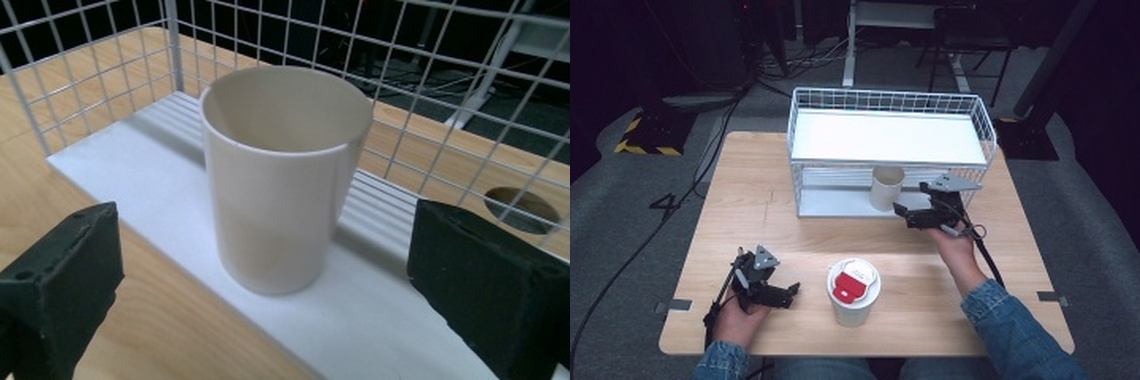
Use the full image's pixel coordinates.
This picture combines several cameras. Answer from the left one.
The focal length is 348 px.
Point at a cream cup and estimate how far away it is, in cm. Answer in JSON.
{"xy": [285, 181], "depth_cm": 12.7}
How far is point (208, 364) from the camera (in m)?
0.183
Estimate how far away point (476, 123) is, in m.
1.549
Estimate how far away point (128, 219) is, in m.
0.237
